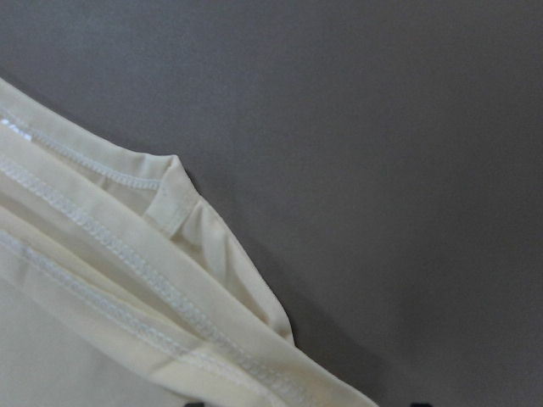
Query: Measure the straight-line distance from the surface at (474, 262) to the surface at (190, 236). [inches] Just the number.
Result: 4.9
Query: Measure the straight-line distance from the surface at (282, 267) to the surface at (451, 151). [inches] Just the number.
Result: 3.6
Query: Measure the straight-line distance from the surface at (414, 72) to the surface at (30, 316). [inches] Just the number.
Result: 8.2
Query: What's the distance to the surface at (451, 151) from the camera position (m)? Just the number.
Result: 0.178
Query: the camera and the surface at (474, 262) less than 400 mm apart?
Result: Yes.
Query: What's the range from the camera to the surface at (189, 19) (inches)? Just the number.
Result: 7.7
